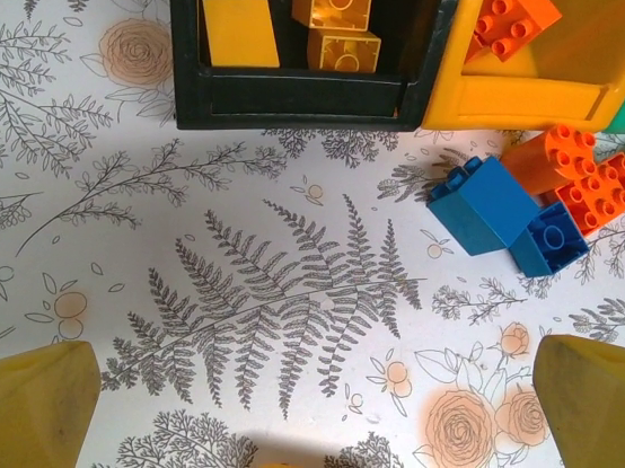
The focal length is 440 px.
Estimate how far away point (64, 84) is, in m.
0.21
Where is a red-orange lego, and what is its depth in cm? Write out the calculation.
Pixel: (557, 158)
Edges: (542, 134), (562, 185)
Size in pixels = √((562 − 542)² + (185 − 134)²) = 55 px
Physical size ≈ 3.0 cm
Distance from the camera = focal length × physical size / size in pixels = 440 × 3.0 / 55 = 24.0 cm
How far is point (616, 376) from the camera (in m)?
0.07
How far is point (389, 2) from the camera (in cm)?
22.9
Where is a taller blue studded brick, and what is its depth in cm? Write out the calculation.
Pixel: (482, 205)
Edges: (451, 172), (514, 241)
Size in pixels = √((514 − 451)² + (241 − 172)²) = 93 px
Physical size ≈ 4.6 cm
Distance from the camera = focal length × physical size / size in pixels = 440 × 4.6 / 93 = 21.8 cm
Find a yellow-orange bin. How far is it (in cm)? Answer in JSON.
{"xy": [615, 33], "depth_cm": 23.7}
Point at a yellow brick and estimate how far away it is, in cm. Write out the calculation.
Pixel: (241, 40)
Edges: (208, 36), (272, 27)
Size in pixels = √((272 − 208)² + (36 − 27)²) = 65 px
Physical size ≈ 3.1 cm
Distance from the camera = focal length × physical size / size in pixels = 440 × 3.1 / 65 = 21.0 cm
